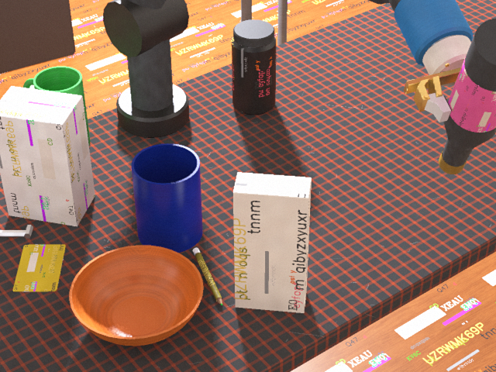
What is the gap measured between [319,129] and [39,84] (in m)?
0.414

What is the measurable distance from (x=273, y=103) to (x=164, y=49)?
20.0 cm

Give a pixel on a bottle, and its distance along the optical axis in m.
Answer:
(472, 101), 1.003 m

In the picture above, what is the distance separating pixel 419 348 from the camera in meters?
2.099

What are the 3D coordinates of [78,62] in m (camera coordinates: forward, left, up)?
(3.017, 0.515, 0.376)

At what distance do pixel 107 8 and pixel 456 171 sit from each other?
1.787 ft

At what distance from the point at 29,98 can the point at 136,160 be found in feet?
0.516

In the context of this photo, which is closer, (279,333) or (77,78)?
(279,333)

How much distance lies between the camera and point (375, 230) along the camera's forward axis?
130.2 cm

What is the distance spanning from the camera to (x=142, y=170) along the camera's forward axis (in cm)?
126.6

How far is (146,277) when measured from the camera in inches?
47.78

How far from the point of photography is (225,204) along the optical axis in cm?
134.6

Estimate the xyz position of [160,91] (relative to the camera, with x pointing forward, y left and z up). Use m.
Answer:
(1.445, 0.128, 0.138)

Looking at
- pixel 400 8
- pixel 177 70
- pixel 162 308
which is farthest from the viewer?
pixel 177 70

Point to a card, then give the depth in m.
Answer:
[39,268], 1.247 m

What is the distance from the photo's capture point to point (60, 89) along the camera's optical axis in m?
1.436

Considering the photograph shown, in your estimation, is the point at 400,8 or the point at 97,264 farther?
the point at 97,264

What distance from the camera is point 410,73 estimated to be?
160.7 centimetres

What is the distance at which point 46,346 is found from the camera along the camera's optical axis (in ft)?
3.757
